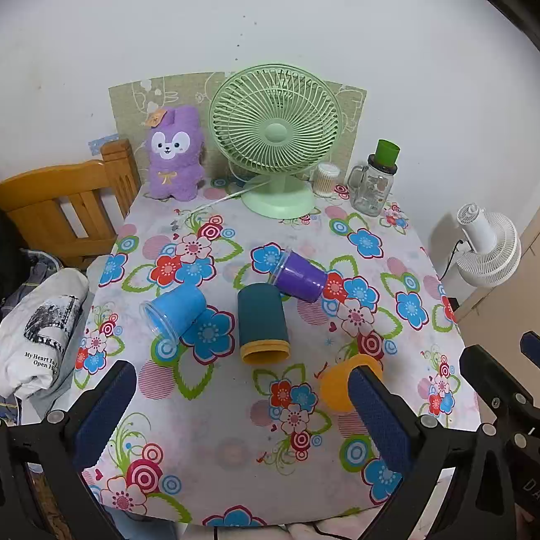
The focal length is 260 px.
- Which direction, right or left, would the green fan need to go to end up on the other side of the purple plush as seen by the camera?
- Left
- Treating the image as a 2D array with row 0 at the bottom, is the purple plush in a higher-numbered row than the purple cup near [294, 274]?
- Yes
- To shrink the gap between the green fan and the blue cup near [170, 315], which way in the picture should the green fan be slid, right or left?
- Left
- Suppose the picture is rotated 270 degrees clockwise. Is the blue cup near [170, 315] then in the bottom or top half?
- Bottom
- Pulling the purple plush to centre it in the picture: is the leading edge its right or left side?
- Right
